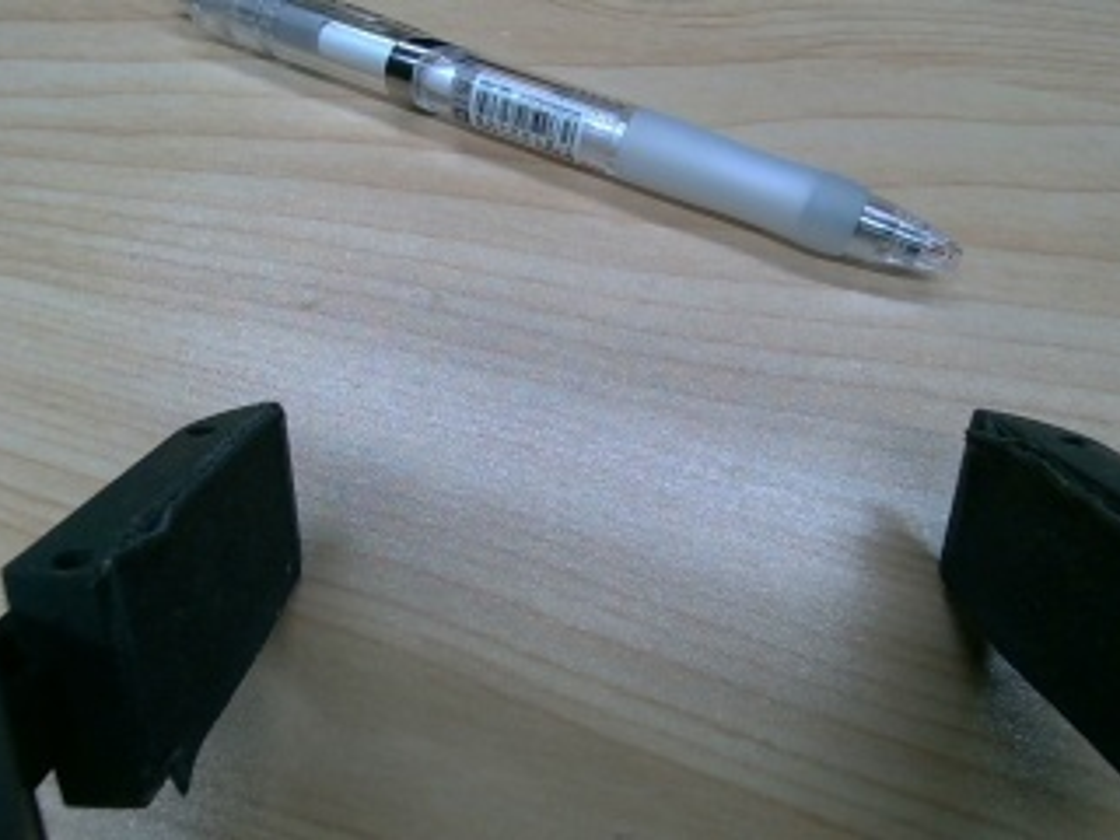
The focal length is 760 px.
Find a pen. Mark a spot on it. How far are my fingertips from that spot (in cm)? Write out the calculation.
Where the fingertips would meet: at (615, 463), depth ~ 11.2 cm
Pen: at (568, 120), depth ~ 12.2 cm
Ahead = object depth - fingertip depth = 12.2 - 11.2 = 1.0 cm
Right of the fingertips ~ -0.7 cm
Down from the fingertips ~ -5.5 cm
Distance = sqrt(ahead**2 + right**2 + down**2) = sqrt(1.0**2 + (-0.7)**2 + (-5.5)**2) = 5.6 cm
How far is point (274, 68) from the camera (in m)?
0.142
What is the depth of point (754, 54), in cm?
14.4
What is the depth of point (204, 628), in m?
0.070
